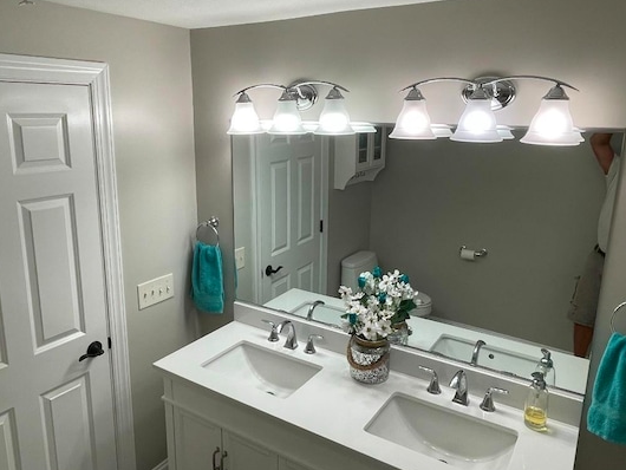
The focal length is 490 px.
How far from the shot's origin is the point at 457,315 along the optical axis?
190 centimetres

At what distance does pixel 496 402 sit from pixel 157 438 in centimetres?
158

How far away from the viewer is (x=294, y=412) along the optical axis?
1.66 meters

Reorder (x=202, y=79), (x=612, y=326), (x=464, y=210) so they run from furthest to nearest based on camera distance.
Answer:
(x=202, y=79), (x=464, y=210), (x=612, y=326)

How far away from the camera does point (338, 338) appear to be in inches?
82.0

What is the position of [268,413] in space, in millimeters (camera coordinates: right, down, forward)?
(-149, 596, 1659)

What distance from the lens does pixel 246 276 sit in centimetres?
234

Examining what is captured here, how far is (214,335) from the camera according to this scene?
2238 millimetres

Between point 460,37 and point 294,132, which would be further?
point 294,132

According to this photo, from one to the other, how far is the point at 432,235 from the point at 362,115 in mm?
529

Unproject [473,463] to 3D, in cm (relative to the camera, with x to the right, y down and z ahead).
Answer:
(52, 75, 166)

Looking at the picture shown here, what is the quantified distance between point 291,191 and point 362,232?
380 mm

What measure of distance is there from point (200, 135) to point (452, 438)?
5.35 feet

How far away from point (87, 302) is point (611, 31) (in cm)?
200

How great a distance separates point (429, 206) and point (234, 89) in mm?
972

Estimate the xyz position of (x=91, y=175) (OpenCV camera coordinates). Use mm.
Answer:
(-859, -231, 1872)

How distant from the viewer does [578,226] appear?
1.61m

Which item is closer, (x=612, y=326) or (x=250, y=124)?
(x=612, y=326)

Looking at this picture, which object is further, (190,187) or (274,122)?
(190,187)

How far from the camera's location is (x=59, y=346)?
187 cm

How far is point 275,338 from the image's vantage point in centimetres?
218

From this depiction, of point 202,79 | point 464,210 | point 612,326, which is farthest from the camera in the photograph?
point 202,79

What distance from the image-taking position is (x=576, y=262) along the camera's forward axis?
1640 mm
